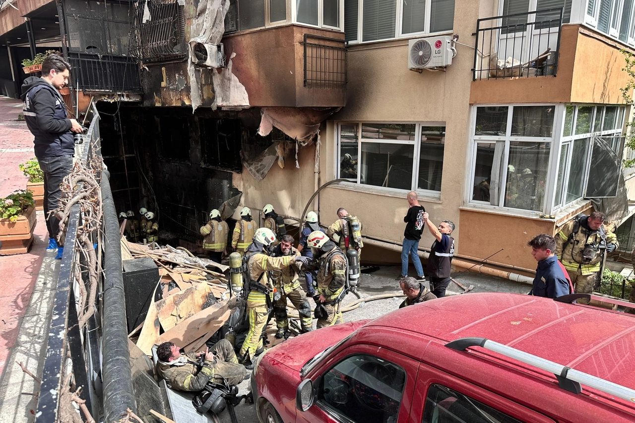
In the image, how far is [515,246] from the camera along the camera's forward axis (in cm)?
742

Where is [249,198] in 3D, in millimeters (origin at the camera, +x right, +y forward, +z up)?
(-2053, 12445, 403)

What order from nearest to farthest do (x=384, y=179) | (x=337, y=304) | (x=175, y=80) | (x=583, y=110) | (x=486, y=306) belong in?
(x=486, y=306) < (x=337, y=304) < (x=583, y=110) < (x=384, y=179) < (x=175, y=80)

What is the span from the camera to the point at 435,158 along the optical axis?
27.5ft

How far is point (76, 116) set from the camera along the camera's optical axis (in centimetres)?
1041

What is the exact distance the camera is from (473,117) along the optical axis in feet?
24.8

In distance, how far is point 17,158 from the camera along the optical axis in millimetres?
9711

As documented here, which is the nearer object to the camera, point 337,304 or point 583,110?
point 337,304

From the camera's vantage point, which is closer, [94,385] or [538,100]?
[94,385]

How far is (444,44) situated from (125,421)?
7684 mm

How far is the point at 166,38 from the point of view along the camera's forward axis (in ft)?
36.0

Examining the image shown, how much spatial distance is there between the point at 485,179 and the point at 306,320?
423 centimetres

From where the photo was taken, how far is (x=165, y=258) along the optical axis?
373 inches

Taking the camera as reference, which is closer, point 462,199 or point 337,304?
point 337,304

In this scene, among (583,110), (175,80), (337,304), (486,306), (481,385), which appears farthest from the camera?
(175,80)

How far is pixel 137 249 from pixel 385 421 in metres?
8.07

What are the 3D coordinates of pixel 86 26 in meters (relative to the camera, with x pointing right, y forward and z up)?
(-6.61, 11.81, 5.30)

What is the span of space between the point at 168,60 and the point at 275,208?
4924 millimetres

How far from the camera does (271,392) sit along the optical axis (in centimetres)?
360

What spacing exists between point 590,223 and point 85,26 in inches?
522

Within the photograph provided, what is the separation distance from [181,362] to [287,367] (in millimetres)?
1896

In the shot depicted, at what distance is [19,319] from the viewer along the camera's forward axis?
11.6 feet

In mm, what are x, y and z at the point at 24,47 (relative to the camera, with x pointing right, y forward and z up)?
(-17386, 24547, 9746)
